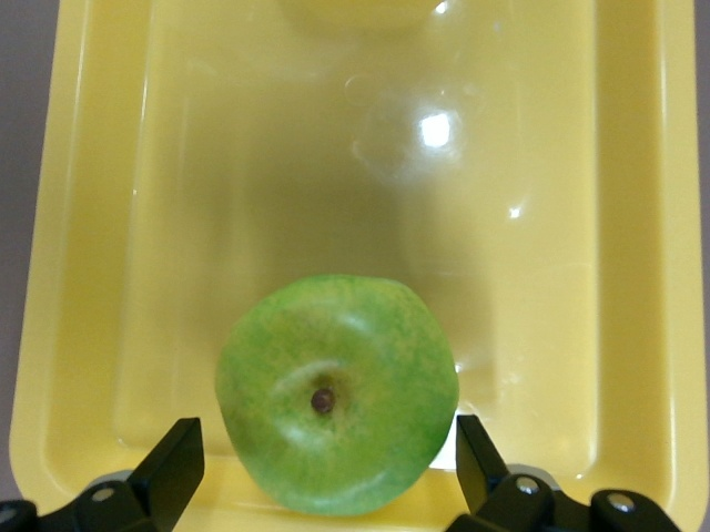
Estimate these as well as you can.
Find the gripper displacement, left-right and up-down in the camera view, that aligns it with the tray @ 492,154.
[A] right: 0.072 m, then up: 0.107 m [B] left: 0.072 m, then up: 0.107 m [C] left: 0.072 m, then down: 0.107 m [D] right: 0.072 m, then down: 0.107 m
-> A
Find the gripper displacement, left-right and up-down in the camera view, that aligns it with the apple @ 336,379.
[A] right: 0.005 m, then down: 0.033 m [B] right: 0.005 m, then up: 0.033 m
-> B
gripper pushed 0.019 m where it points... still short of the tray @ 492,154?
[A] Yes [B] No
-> A
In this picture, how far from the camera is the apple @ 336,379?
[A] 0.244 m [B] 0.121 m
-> B
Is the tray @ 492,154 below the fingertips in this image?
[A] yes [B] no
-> B
